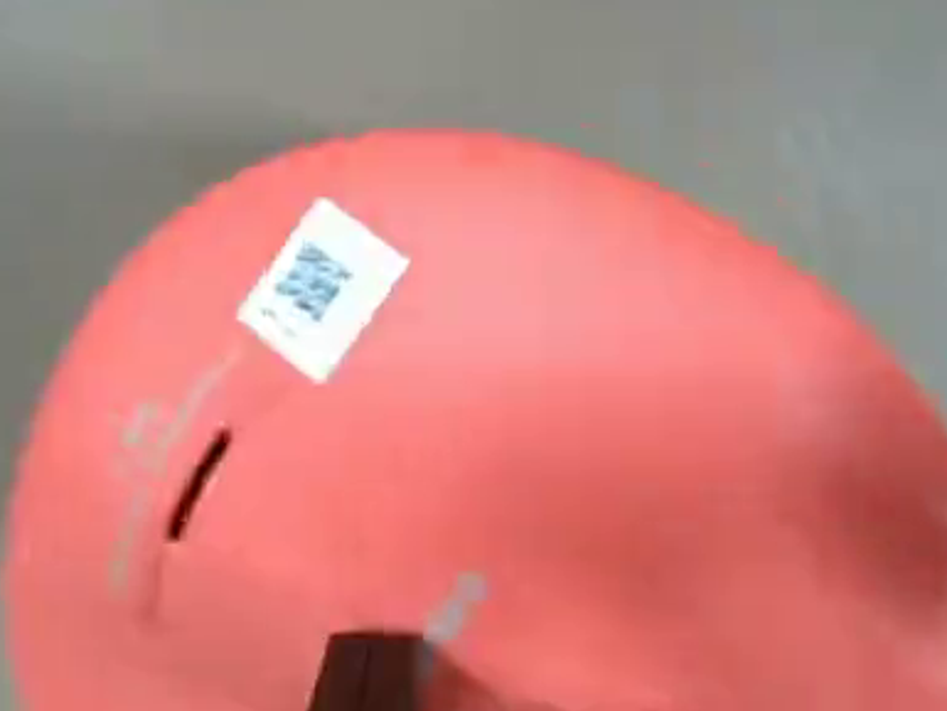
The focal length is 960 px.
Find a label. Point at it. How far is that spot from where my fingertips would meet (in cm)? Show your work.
Where the fingertips would meet: pixel (376, 687), depth ≈ 15.6 cm
Label: pixel (320, 291), depth ≈ 16.0 cm
Ahead = object depth − fingertip depth = 16.0 − 15.6 = 0.4 cm
Right of the fingertips ≈ -1.0 cm
Down from the fingertips ≈ -6.5 cm
Straight-line distance = √(ahead² + right² + down²) = √(0.4² + (-1.0)² + (-6.5)²) = 6.6 cm
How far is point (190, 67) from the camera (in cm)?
33.0
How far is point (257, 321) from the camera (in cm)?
16.3
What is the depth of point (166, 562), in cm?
17.0
